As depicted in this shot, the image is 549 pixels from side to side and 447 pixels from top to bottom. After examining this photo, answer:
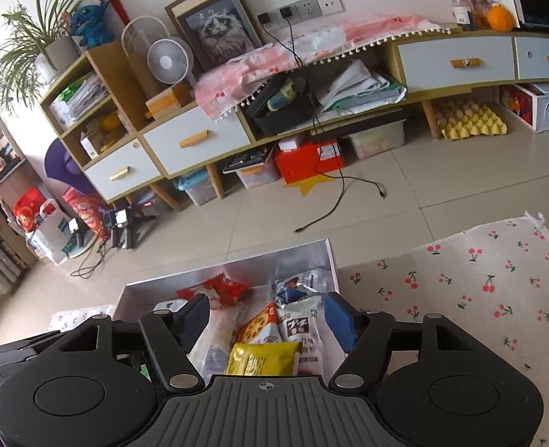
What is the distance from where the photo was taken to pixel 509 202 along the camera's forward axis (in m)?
0.58

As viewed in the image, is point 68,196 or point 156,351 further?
point 68,196

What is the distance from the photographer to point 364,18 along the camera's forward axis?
0.76 metres

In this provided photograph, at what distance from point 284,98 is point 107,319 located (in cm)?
82.8

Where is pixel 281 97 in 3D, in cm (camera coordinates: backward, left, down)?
(-79.2, -2.1, -37.8)

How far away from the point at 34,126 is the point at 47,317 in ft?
3.63

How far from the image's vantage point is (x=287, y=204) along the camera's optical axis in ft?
3.12

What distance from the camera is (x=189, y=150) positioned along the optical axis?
0.97 m

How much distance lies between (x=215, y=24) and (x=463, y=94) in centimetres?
105.1

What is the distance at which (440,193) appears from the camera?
0.72m

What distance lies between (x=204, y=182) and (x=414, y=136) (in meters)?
0.85

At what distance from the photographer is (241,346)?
192 millimetres

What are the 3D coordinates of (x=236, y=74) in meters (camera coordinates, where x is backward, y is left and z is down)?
(-0.804, 0.117, -0.473)

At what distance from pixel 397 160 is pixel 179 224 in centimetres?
89.4

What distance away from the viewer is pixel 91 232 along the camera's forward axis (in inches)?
57.42

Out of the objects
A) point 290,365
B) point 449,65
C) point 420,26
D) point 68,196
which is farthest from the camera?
point 68,196

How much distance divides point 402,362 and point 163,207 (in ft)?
4.06

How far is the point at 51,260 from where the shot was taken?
1598mm

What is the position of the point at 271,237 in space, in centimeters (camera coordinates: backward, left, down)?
(-86.5, 1.0, 4.2)

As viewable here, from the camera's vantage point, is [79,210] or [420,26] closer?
[420,26]

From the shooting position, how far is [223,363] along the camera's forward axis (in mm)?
201

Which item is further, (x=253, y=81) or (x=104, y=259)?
(x=104, y=259)

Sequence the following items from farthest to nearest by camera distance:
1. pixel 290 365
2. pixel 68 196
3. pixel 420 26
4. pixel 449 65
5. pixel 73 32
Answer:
pixel 68 196 > pixel 73 32 > pixel 449 65 > pixel 420 26 > pixel 290 365
